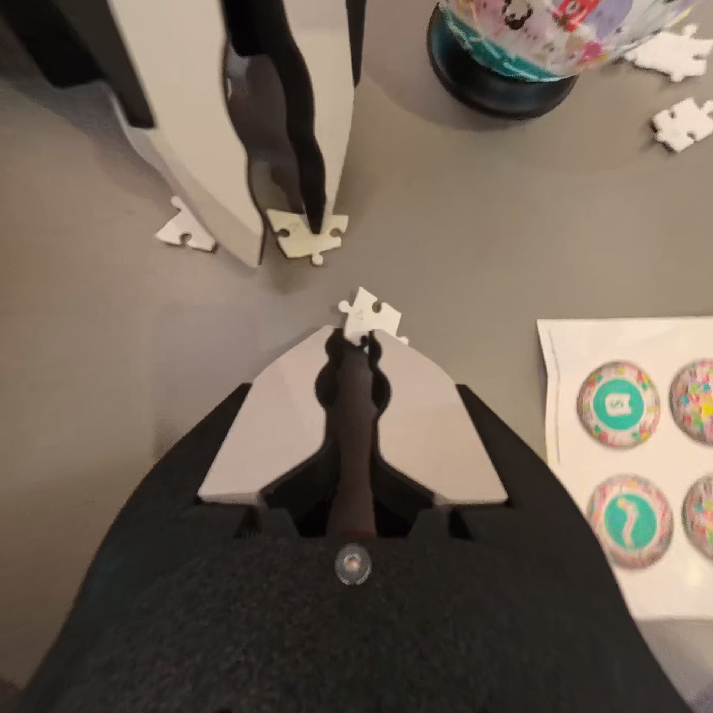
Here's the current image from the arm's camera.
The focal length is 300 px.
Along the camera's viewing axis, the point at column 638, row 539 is 149 mm out.
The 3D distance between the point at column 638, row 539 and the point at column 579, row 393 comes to 76 mm.
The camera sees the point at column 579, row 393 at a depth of 154 mm.
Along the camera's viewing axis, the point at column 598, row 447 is 153 mm out.
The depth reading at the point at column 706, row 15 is 185 mm.
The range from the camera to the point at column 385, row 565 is 49 mm.
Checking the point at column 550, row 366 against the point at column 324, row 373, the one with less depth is the point at column 324, row 373.
